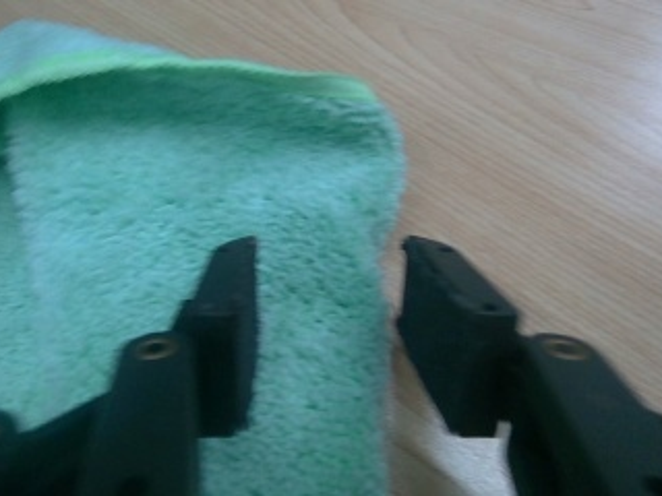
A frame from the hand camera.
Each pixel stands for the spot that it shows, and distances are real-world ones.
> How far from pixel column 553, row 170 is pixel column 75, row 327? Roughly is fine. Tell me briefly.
Roughly 6 inches in a straight line.
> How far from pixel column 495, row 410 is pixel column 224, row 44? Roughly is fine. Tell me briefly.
Roughly 7 inches in a straight line.
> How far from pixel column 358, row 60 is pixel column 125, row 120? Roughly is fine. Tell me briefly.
Roughly 4 inches in a straight line.
